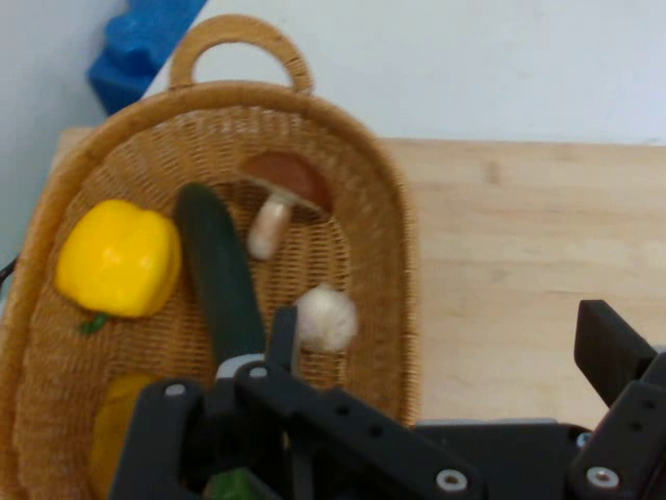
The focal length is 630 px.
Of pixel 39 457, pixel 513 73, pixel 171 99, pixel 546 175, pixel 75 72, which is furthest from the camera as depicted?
pixel 75 72

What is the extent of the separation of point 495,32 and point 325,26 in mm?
169

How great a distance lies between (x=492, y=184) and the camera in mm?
532

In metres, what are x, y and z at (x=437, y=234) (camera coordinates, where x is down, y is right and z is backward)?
(-0.012, 0.084, -0.510)

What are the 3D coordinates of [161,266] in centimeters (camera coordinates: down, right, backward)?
(1.2, -11.8, -43.1)

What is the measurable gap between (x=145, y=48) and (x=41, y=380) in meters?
0.454

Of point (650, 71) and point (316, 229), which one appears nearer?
point (316, 229)

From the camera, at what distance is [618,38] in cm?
62.6

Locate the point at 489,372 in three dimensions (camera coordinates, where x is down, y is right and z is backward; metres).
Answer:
(0.089, 0.113, -0.458)

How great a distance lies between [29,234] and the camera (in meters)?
0.433

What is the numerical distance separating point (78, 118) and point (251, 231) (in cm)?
38.4

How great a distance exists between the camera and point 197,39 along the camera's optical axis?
469mm

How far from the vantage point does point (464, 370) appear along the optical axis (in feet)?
1.507

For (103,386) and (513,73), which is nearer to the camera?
(103,386)

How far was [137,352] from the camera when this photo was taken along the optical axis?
0.464 metres

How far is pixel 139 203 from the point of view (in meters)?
0.514

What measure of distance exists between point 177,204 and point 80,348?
0.126 meters

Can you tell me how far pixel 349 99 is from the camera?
1.943ft

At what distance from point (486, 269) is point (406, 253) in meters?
0.104

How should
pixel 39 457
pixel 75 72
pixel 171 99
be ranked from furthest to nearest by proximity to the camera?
pixel 75 72 > pixel 171 99 > pixel 39 457

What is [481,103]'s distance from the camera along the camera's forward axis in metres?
0.589

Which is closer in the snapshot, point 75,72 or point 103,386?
point 103,386

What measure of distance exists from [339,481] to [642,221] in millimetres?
480
